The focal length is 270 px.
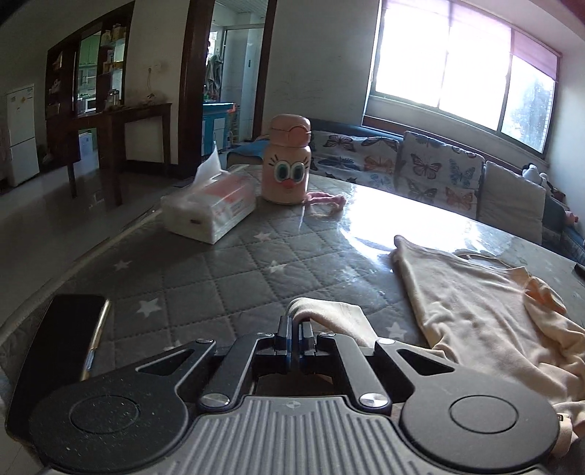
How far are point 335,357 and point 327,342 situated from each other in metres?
0.013

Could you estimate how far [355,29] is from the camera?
1.432 m

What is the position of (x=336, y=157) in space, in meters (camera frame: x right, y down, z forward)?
(0.272, -0.642, 1.660)

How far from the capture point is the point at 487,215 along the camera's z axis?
1.548m

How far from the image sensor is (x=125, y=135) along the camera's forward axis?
2401mm

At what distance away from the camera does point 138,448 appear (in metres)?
0.038

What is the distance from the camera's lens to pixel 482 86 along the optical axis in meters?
1.837

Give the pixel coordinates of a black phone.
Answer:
[59,358]

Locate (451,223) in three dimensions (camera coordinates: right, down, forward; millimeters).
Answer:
(342, -72, 519)

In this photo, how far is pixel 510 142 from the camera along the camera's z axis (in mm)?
1917

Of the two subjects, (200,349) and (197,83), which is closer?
(200,349)

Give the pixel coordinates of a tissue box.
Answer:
(208,206)

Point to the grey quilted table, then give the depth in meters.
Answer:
[205,278], 0.281 meters

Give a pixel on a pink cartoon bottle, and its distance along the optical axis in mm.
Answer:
[289, 164], 422 mm

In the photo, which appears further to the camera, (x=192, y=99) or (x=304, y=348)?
(x=192, y=99)

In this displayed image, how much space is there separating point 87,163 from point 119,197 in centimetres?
201.9

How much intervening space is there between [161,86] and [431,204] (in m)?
2.580

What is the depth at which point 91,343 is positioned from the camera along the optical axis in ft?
0.566

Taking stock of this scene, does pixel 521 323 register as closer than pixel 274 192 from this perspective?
Yes

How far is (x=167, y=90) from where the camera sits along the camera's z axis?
2035 mm

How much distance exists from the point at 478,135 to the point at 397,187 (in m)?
1.357
